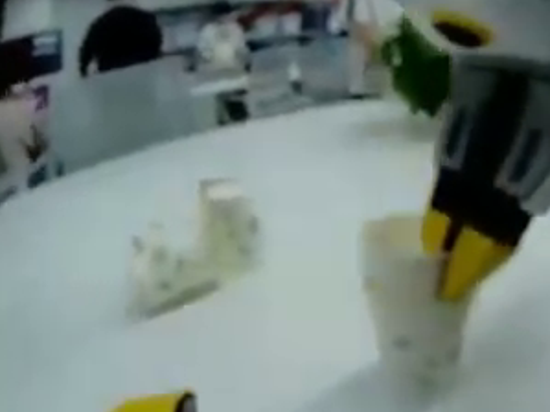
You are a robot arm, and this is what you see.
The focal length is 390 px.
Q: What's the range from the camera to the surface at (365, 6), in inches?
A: 58.8 in
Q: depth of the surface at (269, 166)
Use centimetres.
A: 76.9 cm
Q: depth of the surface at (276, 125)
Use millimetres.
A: 1169 mm
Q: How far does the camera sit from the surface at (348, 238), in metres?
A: 0.454 m
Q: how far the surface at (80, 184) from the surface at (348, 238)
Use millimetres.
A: 761 mm
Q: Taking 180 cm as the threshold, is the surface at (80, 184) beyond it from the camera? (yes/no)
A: no
